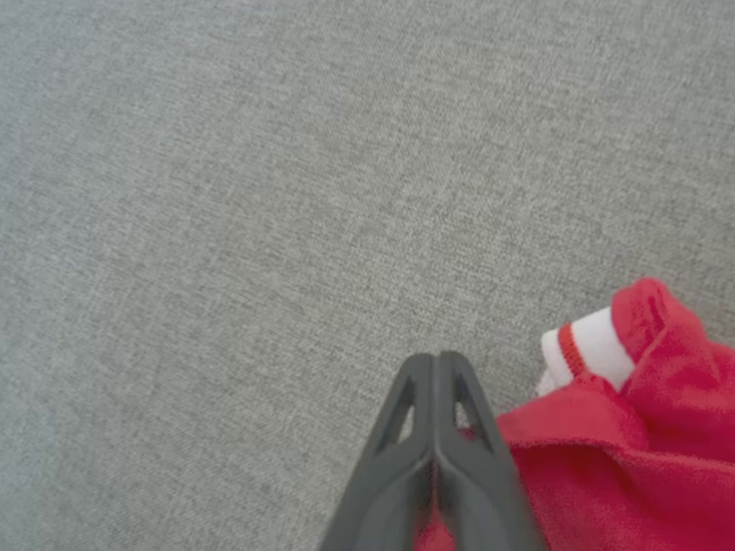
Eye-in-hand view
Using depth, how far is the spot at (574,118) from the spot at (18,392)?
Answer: Around 19.0 cm.
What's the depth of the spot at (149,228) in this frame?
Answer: Approximately 19.1 cm.
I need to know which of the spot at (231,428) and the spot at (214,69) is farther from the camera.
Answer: The spot at (214,69) is farther.
